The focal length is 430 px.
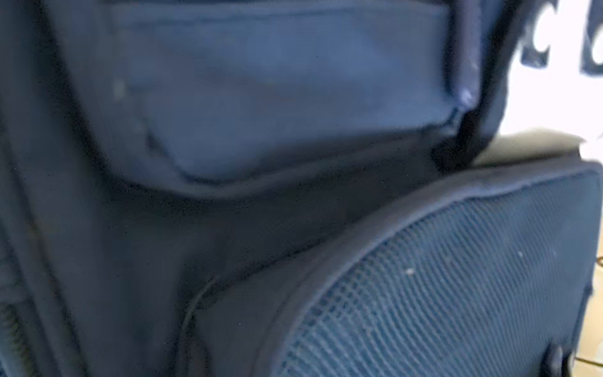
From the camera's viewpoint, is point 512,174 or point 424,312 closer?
point 424,312

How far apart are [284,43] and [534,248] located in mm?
114

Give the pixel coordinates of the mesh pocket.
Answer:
(406, 369)

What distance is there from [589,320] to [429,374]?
69.5 centimetres

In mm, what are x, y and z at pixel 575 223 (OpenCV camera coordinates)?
(105, 14, 178)

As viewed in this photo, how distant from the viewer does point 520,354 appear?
0.150 m

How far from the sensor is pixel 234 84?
0.080 metres

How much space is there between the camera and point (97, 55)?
65mm

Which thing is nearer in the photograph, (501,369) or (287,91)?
(287,91)

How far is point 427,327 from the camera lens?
0.363 feet

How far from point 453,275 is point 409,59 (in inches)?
2.06

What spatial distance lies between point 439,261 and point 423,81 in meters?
0.041

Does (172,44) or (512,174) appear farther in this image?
(512,174)

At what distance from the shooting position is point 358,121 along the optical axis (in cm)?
10.2

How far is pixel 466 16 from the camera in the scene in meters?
0.109

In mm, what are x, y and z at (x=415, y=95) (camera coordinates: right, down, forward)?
(27, -20, 113)

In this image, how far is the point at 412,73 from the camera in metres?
0.109

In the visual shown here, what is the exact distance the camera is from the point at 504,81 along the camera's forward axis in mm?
137
